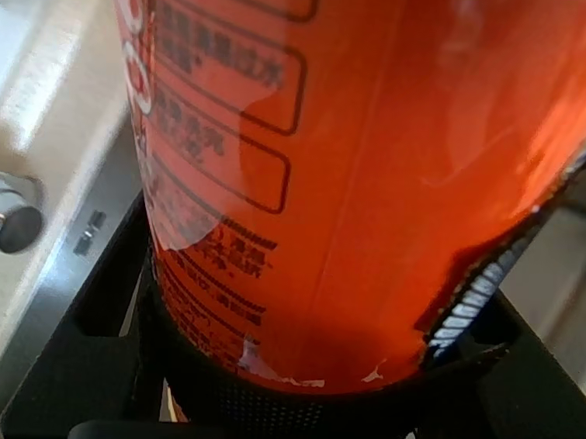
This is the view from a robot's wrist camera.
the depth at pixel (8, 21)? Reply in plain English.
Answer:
Looks like 17.1 inches.
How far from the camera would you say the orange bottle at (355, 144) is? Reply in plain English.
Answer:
The orange bottle at (355, 144) sits about 2.0 inches away.
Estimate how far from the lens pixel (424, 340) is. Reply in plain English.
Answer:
2.8 inches.
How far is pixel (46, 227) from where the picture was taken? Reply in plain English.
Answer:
Depth: 17.7 inches.
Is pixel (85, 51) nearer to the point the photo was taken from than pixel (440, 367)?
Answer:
no
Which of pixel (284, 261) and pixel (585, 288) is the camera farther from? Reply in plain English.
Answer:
Pixel (585, 288) lies farther out.
